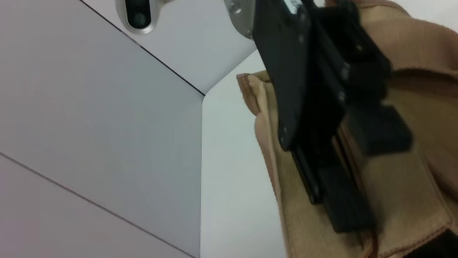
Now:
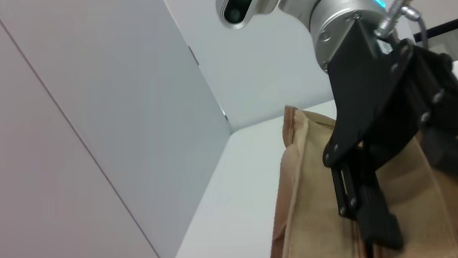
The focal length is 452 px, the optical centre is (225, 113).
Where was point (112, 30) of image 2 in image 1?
[35, 57]
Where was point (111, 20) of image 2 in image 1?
[29, 47]
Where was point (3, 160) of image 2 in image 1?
out of view
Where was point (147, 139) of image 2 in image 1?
[122, 148]
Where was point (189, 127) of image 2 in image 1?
[159, 114]
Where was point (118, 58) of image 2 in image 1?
[55, 82]
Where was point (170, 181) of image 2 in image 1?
[163, 176]
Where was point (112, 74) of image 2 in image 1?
[57, 101]
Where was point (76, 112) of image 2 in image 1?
[37, 159]
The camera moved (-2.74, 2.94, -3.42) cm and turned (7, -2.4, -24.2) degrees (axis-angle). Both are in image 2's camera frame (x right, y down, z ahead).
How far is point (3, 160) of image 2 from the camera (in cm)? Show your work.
Match in image 1: out of view, so can't triangulate
Estimated depth ≈ 46.0 cm
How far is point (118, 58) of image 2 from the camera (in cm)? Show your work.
Match in image 1: (55, 82)
Lens distortion: small
Corrected for the turn = (55, 82) rotated by (-7, 2.4, 24.2) degrees = (93, 74)
Parallax in x = 93 − 118 = -25 px
Pixels from centre = 93 − 225 = -132 px
Depth = (focal length × move right − pixels from centre × move ahead) ÷ parallax = (452 × (-2.74) − (-132) × (-3.42)) ÷ (-25) = (-1238.48 − 451.44) ÷ (-25) = -1689.92 ÷ (-25) = 67.6 cm
